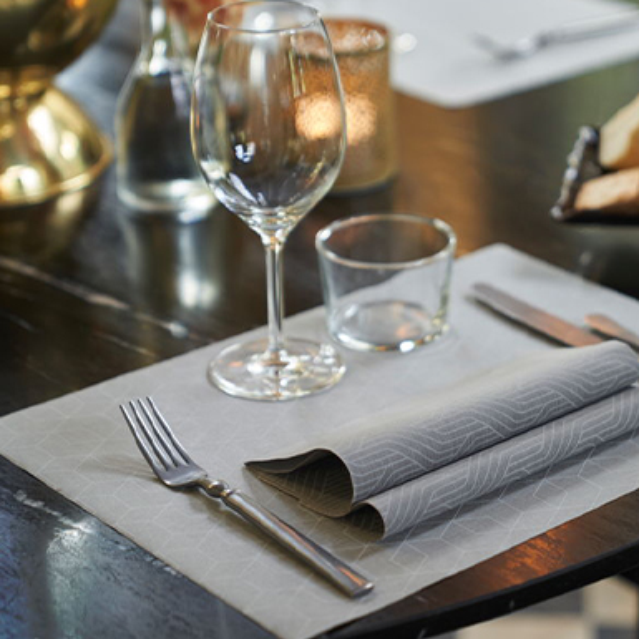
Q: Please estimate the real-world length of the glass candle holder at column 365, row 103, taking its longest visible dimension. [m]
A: 0.104 metres
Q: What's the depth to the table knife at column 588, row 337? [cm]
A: 96.8 centimetres
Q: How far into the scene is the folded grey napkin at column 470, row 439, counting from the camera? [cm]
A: 84.2 centimetres
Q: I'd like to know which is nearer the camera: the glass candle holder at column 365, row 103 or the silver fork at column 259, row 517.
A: The silver fork
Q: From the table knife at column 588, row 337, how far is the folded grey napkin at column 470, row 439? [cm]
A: 14.8 centimetres
